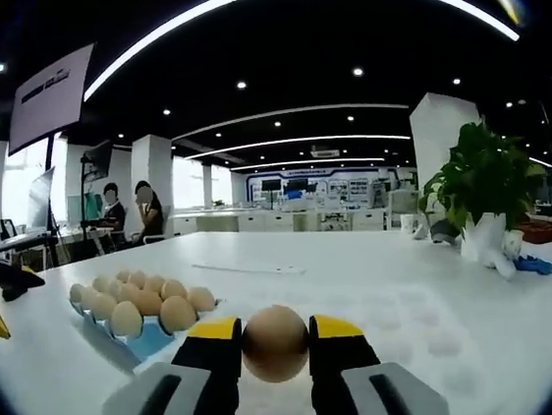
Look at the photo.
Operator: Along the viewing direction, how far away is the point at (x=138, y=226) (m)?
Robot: 4.04 meters
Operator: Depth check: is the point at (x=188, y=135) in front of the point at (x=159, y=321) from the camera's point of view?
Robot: no
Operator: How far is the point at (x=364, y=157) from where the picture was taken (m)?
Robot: 5.67 meters
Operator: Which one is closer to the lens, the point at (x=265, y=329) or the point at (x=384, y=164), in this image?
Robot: the point at (x=265, y=329)
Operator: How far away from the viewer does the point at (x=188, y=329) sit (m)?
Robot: 0.18 meters
